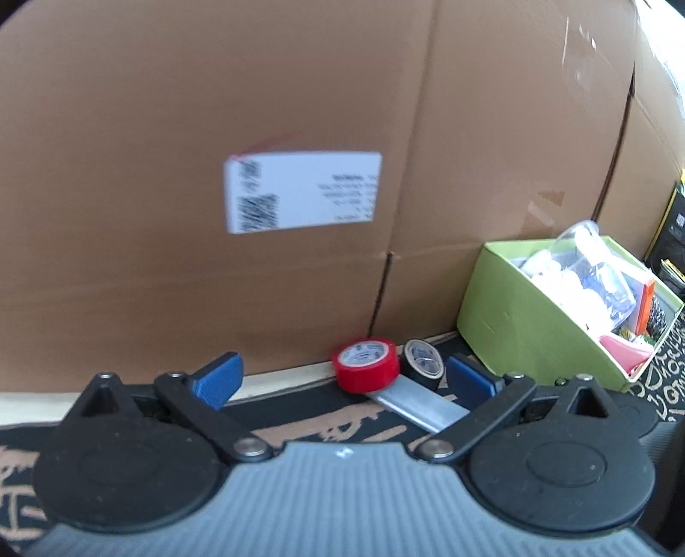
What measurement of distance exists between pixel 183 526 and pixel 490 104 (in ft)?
0.774

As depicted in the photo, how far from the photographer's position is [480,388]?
0.324 feet

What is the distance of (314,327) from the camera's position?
0.215 metres

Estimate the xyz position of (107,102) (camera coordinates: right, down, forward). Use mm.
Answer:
(-101, -76, 93)

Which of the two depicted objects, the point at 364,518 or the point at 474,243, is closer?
the point at 364,518

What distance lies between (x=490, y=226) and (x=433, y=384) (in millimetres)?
131

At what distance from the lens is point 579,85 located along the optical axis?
18.5 cm

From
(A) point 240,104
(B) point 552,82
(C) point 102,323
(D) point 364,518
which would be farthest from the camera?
(B) point 552,82

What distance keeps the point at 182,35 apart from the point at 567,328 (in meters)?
0.267

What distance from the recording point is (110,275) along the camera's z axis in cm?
13.6

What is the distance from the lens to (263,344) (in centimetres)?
20.5

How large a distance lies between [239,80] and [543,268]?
280 millimetres

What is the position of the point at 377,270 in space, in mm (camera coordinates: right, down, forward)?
(23, -5, 209)

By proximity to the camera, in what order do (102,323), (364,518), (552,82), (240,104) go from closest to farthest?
(364,518)
(240,104)
(102,323)
(552,82)

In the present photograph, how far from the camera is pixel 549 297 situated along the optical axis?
0.613 ft

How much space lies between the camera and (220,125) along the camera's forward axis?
0.402 ft

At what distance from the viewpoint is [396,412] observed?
203 millimetres

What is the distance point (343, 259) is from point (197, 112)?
0.118 metres

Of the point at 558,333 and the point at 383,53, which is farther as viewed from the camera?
the point at 558,333

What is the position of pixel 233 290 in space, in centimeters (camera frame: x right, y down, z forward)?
(-6.2, 0.7, 17.3)

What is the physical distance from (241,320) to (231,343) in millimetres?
20

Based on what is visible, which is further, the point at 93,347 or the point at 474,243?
the point at 474,243

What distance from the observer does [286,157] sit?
14.4 centimetres
